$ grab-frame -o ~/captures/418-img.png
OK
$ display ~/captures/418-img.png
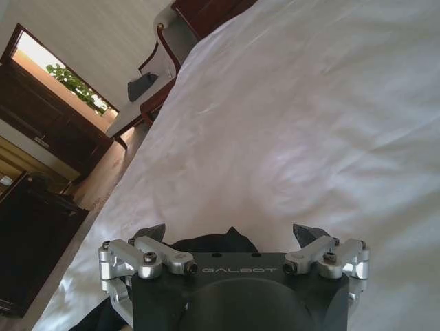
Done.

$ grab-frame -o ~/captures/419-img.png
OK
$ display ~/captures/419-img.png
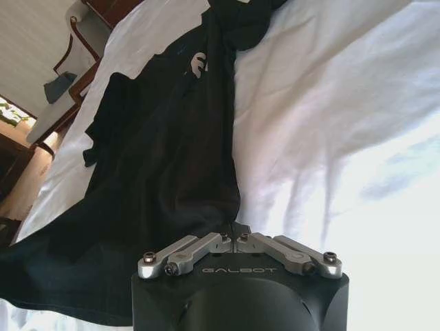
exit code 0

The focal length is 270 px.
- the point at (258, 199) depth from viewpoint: 0.28 metres
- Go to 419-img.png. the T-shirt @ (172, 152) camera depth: 0.40 metres
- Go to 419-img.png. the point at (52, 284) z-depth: 0.32 metres
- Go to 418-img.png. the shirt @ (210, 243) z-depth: 0.35 metres
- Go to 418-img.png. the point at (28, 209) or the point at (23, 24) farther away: the point at (23, 24)
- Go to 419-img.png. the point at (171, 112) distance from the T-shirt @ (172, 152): 0.09 metres
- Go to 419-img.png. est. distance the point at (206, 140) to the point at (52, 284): 0.25 metres
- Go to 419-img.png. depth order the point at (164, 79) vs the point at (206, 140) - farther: the point at (164, 79)
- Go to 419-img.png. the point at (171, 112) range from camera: 0.46 metres
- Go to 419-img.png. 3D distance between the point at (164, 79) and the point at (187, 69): 0.11 metres
